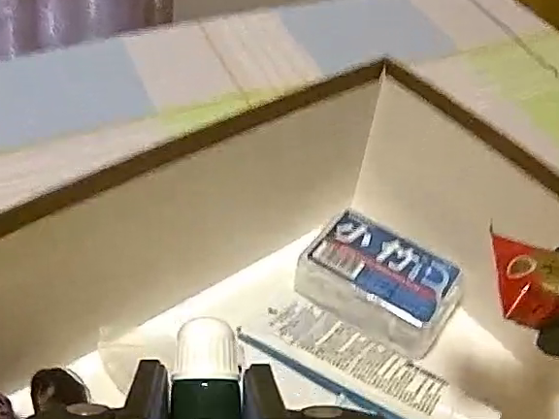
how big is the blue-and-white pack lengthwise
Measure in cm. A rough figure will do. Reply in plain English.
Measured end to end, the blue-and-white pack is approximately 8 cm.

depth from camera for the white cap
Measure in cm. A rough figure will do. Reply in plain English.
Along the camera's viewing axis, the white cap is 15 cm out.

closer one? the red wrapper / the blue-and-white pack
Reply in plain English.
Depth-wise, of the red wrapper and the blue-and-white pack, the nearer is the red wrapper.

